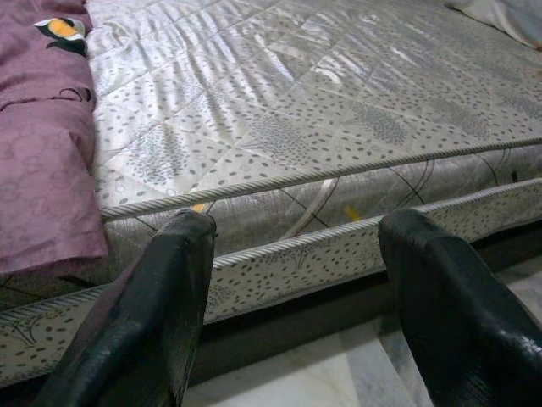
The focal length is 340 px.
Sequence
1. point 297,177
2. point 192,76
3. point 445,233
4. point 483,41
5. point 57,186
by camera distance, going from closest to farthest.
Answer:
point 445,233 → point 57,186 → point 297,177 → point 192,76 → point 483,41

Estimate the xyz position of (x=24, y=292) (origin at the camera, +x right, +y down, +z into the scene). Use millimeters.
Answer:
(-214, 79, 298)

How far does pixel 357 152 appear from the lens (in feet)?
1.414

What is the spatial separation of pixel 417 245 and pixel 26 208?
11.13 inches

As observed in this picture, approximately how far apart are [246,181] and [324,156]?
0.352ft

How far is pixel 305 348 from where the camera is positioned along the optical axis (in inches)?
26.15

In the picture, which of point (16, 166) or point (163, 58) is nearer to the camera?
point (16, 166)

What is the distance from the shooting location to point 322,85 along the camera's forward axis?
1.788 feet

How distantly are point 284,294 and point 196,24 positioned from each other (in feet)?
1.738

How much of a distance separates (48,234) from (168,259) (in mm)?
240

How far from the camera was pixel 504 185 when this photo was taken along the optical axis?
51.5 cm

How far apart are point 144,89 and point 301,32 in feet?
1.228

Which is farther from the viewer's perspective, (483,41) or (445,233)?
(483,41)

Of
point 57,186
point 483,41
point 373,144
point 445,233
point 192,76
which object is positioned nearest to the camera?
point 445,233

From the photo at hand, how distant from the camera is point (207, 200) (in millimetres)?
343

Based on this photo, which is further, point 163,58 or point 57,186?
point 163,58

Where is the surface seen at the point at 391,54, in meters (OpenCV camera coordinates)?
(0.233, -0.286, 0.675)

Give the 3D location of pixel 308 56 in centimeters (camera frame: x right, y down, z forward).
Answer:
(6.4, -25.8, 61.7)

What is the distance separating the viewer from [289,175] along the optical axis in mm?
381

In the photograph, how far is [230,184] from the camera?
36.3cm

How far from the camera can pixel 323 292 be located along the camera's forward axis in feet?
1.740

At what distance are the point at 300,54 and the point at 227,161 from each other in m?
0.334

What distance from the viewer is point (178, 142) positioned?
0.399 meters
